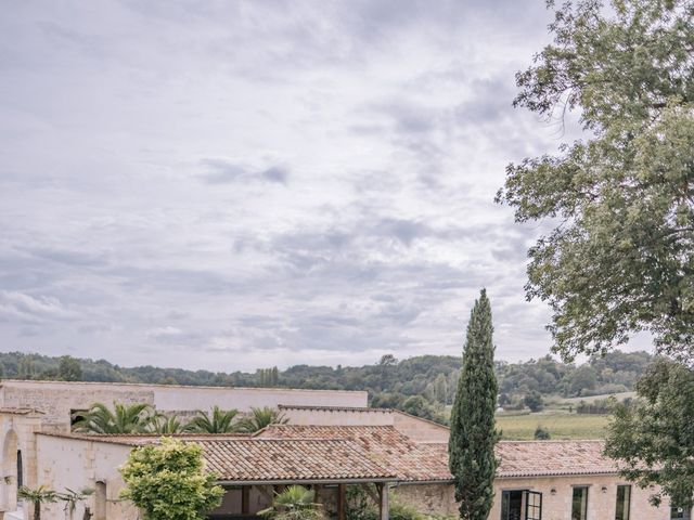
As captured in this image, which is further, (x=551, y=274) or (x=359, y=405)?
(x=359, y=405)

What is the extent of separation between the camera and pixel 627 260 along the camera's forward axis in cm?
1591

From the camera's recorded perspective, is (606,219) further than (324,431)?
No

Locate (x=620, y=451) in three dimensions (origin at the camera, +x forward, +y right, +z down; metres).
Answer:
(20.80, 6.39, 4.47)

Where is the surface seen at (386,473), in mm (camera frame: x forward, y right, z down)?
(21500, 955, 5168)

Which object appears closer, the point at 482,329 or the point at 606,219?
the point at 606,219

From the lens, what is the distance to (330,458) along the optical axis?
71.9ft

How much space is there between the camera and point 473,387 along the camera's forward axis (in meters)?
25.8

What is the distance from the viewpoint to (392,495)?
24.2 meters

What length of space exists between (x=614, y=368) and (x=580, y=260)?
55009 mm

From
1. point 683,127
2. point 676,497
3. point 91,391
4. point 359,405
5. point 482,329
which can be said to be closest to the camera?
point 683,127

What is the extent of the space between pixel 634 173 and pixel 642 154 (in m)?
0.54

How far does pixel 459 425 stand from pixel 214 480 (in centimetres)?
910

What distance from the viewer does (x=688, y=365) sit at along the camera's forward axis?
61.6 feet

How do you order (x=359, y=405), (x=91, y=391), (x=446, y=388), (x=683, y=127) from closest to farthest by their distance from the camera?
(x=683, y=127) → (x=91, y=391) → (x=359, y=405) → (x=446, y=388)

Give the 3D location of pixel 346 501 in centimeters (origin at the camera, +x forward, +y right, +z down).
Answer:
(2330, -1, 631)

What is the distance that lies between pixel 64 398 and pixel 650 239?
2186 cm

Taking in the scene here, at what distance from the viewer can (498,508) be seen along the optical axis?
26.6 m

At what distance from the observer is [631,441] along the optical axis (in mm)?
20516

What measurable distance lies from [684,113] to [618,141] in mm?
1312

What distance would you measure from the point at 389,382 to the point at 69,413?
44.8 meters

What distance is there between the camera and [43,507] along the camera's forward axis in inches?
974

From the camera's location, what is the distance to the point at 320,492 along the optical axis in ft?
75.3
